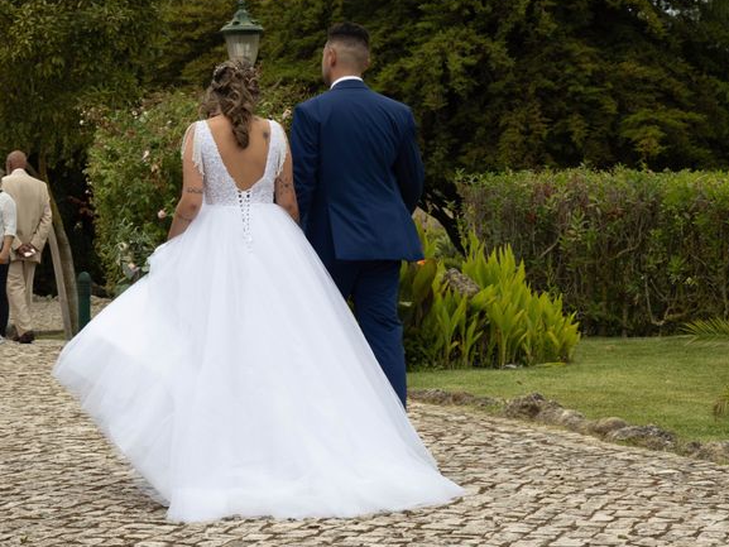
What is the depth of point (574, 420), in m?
9.46
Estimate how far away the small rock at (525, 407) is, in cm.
991.4
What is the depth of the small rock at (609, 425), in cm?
908.6
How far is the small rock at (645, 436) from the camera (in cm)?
871.1
